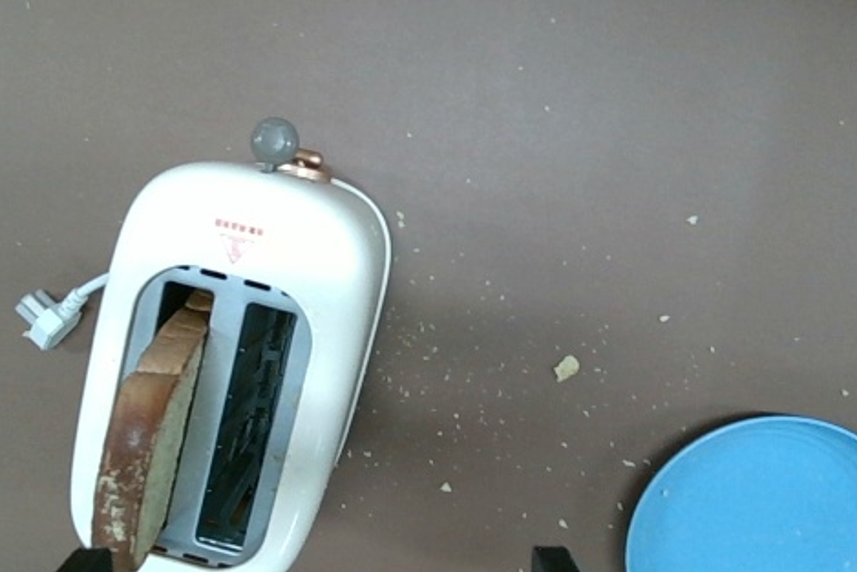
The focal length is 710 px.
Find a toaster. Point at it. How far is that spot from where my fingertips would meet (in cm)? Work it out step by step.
Where the fingertips would meet: at (325, 562), depth ≈ 16.4 cm
Toaster: at (284, 249), depth ≈ 33.3 cm
Forward = object depth − fingertip depth = 33.3 − 16.4 = 16.9 cm
Right of the fingertips ≈ -3.0 cm
Down from the fingertips ≈ -8.4 cm
Total distance = √(forward² + right² + down²) = √(16.9² + (-3.0)² + (-8.4)²) = 19.1 cm
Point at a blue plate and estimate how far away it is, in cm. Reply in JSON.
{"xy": [775, 543], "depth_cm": 50.1}
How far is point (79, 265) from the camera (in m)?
0.508
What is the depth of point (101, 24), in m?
0.484
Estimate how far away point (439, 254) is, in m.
0.492
